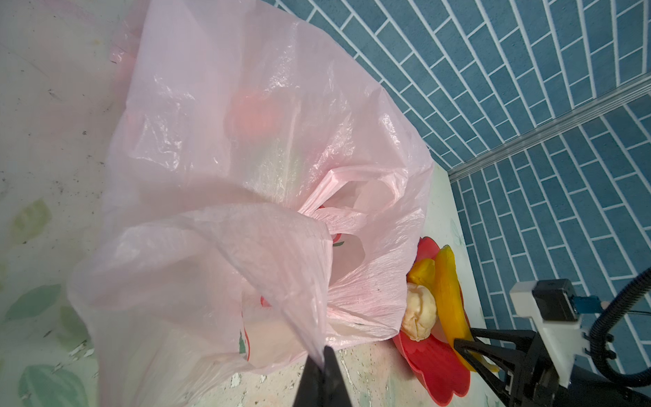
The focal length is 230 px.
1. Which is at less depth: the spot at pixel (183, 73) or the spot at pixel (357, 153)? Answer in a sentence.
The spot at pixel (183, 73) is closer.
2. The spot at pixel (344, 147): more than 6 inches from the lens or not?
yes
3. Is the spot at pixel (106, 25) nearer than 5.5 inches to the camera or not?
no
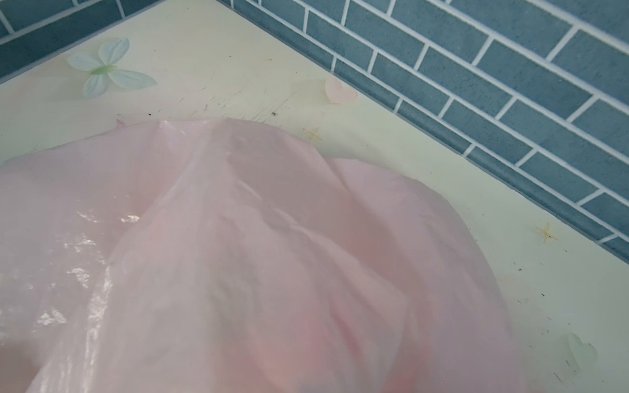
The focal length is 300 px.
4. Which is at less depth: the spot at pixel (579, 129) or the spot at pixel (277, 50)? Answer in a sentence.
The spot at pixel (579, 129) is closer.
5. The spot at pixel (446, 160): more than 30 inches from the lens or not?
no
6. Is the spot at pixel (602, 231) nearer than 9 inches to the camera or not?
no
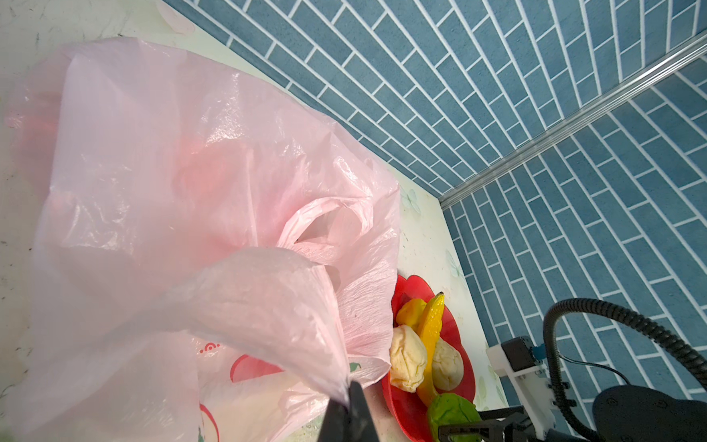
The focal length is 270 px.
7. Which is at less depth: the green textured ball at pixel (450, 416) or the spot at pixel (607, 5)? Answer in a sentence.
The green textured ball at pixel (450, 416) is closer.
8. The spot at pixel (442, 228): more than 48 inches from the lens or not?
no
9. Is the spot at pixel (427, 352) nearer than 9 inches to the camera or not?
no
